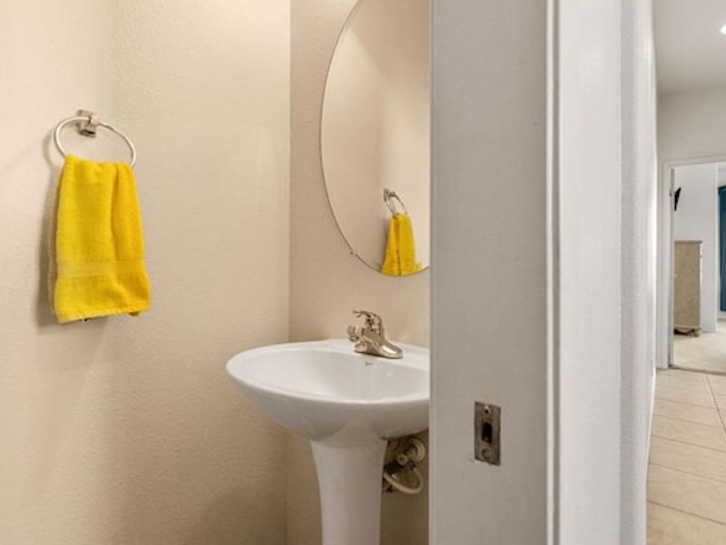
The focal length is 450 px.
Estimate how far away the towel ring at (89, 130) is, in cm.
114.1
